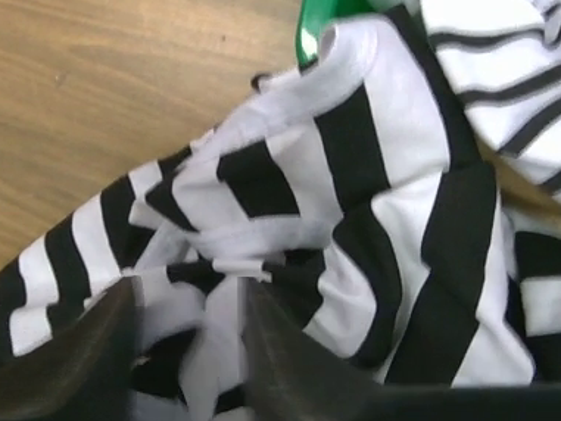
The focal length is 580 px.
What distance is there between the spot at (386, 223) and the spot at (454, 301)? In millimeters, please. Return JSON. Answer: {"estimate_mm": 31}
the depth at the spot at (439, 220)? In millimeters, please. Return JSON. Answer: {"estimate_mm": 179}
Distance of the spot at (488, 106) relative to the spot at (410, 309)? In millimeters, please. Return JSON. Answer: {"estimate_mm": 66}
What distance separates the spot at (508, 361) from the camera? In millimeters, please. Return JSON. Answer: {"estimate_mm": 175}
